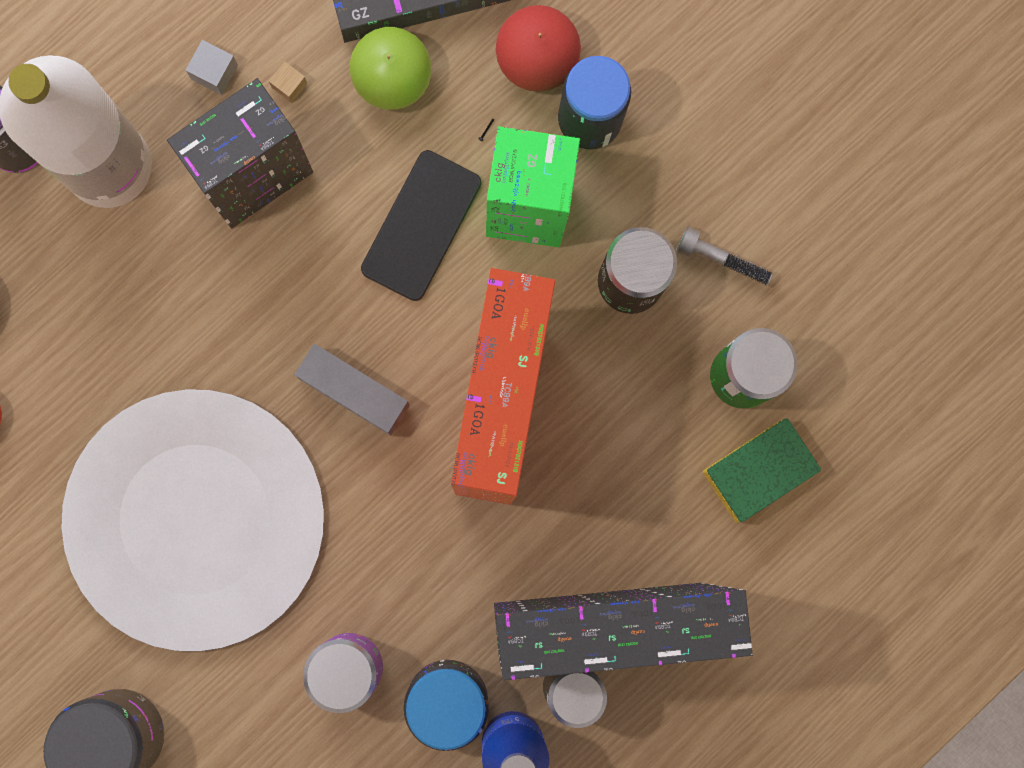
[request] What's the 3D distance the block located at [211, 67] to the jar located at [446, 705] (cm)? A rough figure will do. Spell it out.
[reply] sixty-six centimetres
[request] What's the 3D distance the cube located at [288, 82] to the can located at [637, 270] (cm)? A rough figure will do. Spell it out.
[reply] forty centimetres
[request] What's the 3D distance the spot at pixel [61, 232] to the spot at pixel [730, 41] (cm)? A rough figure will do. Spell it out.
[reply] seventy centimetres
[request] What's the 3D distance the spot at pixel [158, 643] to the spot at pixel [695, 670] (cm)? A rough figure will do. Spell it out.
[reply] fifty-two centimetres
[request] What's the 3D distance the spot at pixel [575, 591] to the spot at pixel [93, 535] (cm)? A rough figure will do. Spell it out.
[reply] forty-seven centimetres
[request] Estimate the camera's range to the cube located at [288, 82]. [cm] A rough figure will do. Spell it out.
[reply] one hundred seventy-one centimetres
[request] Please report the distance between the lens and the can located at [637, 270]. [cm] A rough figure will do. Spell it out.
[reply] one hundred sixty centimetres
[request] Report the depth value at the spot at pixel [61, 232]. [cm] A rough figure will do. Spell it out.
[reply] one hundred seventy-two centimetres
